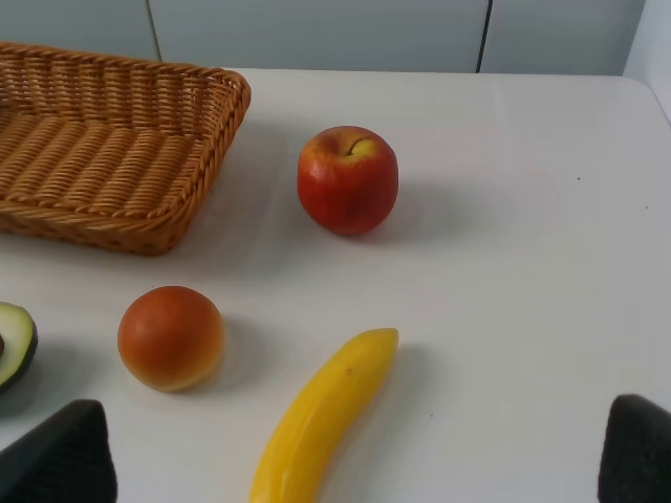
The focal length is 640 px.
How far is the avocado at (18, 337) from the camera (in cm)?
41.8
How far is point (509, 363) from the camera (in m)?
0.438
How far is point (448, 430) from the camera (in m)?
0.406
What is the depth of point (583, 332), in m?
0.455
